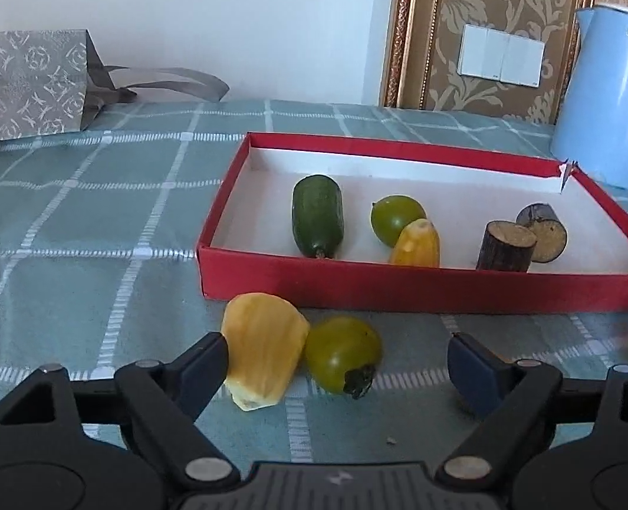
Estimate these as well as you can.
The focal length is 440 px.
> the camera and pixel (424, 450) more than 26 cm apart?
No
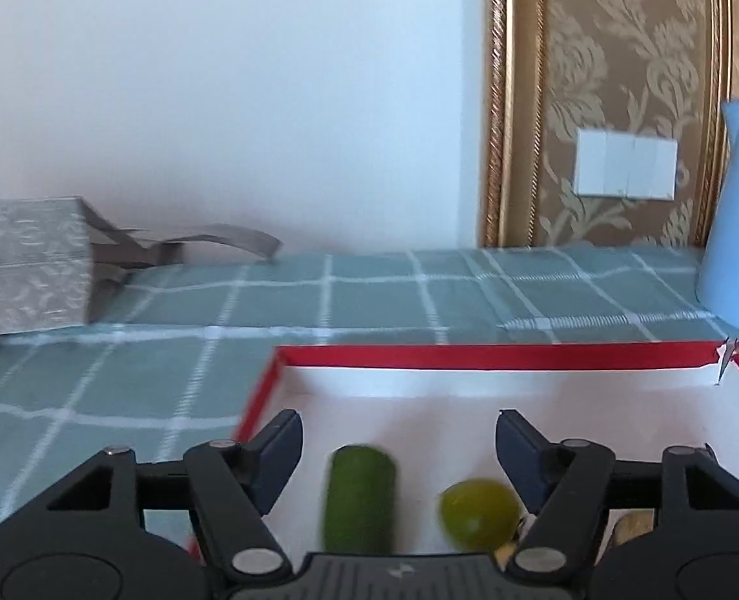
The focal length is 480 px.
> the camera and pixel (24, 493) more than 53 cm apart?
No
